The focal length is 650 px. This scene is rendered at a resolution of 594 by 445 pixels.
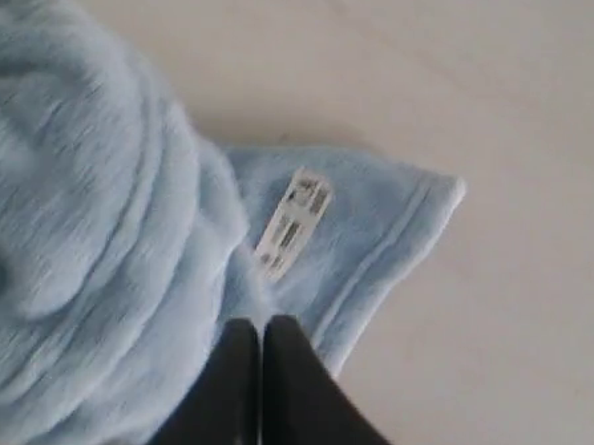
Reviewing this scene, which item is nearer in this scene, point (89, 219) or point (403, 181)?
point (89, 219)

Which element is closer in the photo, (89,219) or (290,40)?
(89,219)

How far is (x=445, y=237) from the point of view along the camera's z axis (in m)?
0.36

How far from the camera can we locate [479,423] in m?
0.36

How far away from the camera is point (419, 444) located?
0.35 meters

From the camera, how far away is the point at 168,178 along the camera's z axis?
223 millimetres

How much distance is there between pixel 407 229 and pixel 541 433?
14.2cm

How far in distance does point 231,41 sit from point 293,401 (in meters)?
0.26

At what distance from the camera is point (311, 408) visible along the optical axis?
87 millimetres

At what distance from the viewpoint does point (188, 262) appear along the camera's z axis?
239 millimetres

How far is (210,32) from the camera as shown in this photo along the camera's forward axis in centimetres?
32.1

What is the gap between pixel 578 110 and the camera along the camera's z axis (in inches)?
14.95

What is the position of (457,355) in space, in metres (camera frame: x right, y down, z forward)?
(0.085, 0.071, 0.360)

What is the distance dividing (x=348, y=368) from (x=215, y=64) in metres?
0.17

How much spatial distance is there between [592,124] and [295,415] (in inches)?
13.76

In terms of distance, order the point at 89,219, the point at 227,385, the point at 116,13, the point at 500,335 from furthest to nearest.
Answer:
the point at 500,335 > the point at 116,13 > the point at 89,219 > the point at 227,385

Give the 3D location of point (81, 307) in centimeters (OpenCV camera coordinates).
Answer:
(-7.0, 2.8, 21.1)

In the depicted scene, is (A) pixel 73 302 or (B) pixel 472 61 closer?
(A) pixel 73 302

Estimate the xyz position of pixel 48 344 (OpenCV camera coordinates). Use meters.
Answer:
(-0.079, 0.039, 0.207)

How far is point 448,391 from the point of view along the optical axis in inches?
14.12

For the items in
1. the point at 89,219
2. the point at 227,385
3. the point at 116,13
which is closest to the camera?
the point at 227,385

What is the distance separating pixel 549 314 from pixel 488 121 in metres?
0.11

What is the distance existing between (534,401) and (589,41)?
0.670ft
